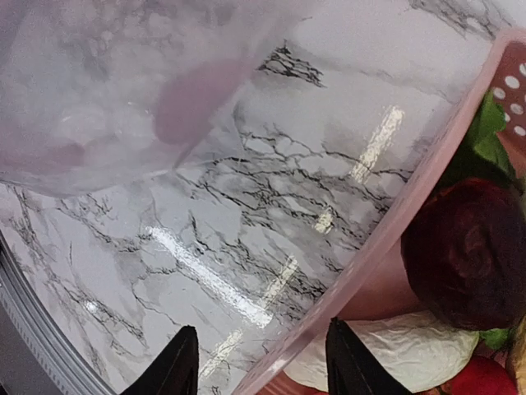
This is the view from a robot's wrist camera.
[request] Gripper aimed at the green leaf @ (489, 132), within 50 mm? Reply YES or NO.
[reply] NO.
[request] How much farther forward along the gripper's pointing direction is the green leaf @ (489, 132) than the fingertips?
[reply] Looks like 24 mm.
